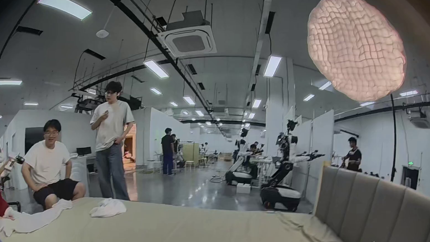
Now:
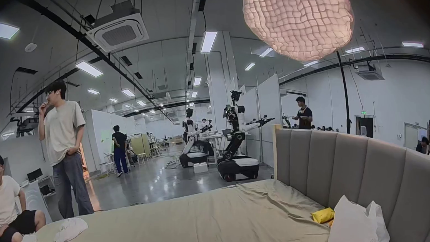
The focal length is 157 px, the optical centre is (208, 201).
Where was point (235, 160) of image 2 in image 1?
[278, 189]
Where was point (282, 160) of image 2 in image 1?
[323, 197]
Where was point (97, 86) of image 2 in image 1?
[160, 87]
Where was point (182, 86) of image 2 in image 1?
[241, 105]
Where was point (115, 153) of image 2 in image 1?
[165, 154]
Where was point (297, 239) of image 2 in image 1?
out of view
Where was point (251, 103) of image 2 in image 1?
[305, 135]
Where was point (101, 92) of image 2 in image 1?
[164, 93]
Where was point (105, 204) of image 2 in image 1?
[144, 198]
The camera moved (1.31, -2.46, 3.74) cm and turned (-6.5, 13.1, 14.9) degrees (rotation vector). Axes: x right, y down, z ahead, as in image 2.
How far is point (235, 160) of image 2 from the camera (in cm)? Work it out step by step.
Same point in image 1: (278, 189)
Lens distortion: too large to triangulate
Depth ≈ 250.2 cm
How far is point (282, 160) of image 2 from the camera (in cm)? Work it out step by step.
Same point in image 1: (323, 197)
Lens distortion: too large to triangulate
Depth ≈ 91.1 cm
